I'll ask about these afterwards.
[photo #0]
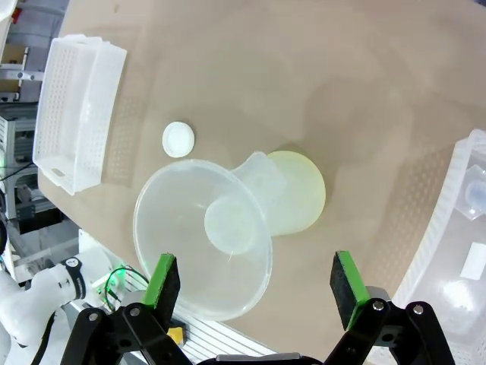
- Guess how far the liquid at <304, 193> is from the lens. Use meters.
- As far as I can tell, the liquid at <304, 193> is 0.333 metres from the camera.
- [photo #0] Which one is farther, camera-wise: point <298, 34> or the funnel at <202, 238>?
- Between point <298, 34> and the funnel at <202, 238>, the more distant from the lens is point <298, 34>.
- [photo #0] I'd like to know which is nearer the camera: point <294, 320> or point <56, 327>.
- Weighing point <294, 320> against point <56, 327> for camera distance, the nearer is point <294, 320>.
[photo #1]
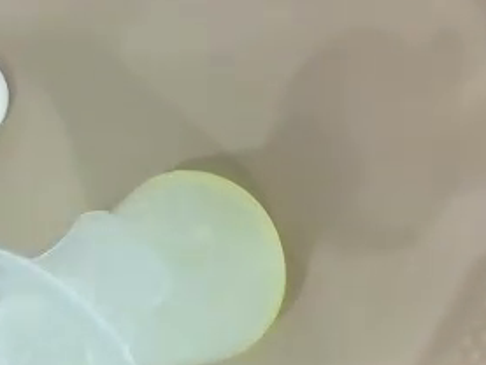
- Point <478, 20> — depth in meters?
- Measured from the camera, point <478, 20> is 0.311 metres away.
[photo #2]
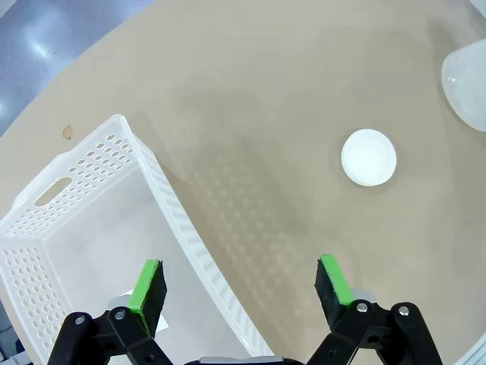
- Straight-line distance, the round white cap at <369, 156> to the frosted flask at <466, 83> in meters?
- The 3D distance between the round white cap at <369, 156> and the frosted flask at <466, 83> comes to 0.191 metres.
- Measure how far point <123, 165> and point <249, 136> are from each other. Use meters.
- The distance from point <123, 165> to point <249, 136> is 0.130 metres.
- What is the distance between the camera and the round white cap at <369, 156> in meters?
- Seen from the camera, the round white cap at <369, 156> lies at a depth of 0.240 metres.
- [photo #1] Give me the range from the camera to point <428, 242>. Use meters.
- The estimated depth of point <428, 242> from the camera is 0.324 metres.
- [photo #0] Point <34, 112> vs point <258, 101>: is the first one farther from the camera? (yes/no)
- yes
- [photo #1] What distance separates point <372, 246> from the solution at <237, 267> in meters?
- As the crow flies, point <372, 246> to the solution at <237, 267> is 0.072 metres.
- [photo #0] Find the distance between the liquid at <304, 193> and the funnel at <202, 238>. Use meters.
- Measured point to point, the liquid at <304, 193> and the funnel at <202, 238> are 0.163 metres apart.
